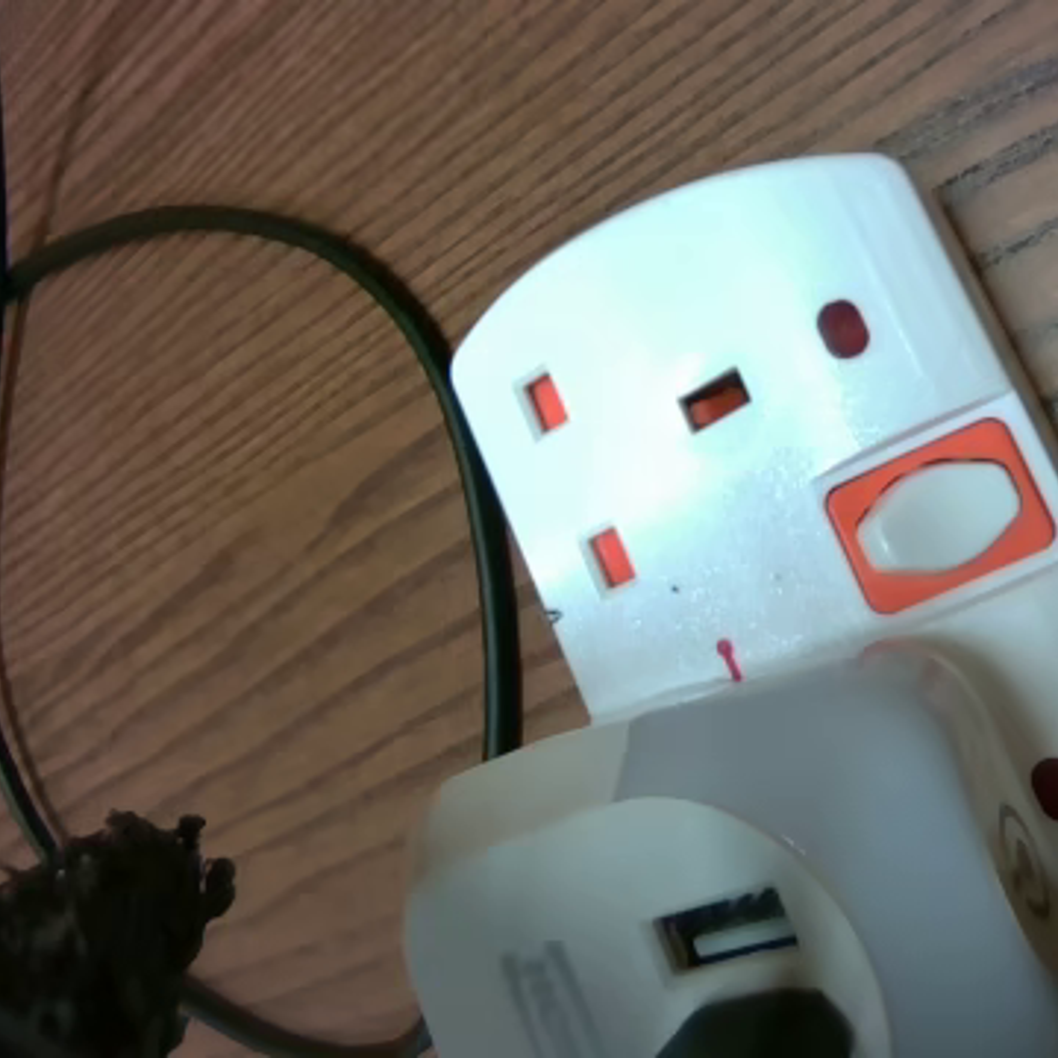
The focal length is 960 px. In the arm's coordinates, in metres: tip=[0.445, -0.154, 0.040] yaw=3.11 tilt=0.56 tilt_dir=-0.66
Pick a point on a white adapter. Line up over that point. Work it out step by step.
White adapter: pixel (836, 812)
Going straight down, the gripper lands at: (665, 874)
Error right in the picture: about 0.020 m
Error up in the picture: about 0.013 m
Picture right, in the arm's axes = (cos(yaw), sin(yaw)) = (cos(3.11), sin(3.11)) = (-1.000, 0.032)
Picture up, in the arm's axes = (-sin(yaw), cos(yaw)) = (-0.032, -1.000)
Move = error right * picture right + error up * picture up = 0.020 * (-1.000, 0.032) + 0.013 * (-0.032, -1.000) = (-0.020, -0.012) m
New position = tip + move = (0.445, -0.154) + (-0.020, -0.012) = (0.425, -0.166) m
Distance to move = sqrt((-0.020)^2 + (-0.012)^2) = 0.023 m
Lined up already (within 0.02 m)? 0.023 >= 0.02, so no
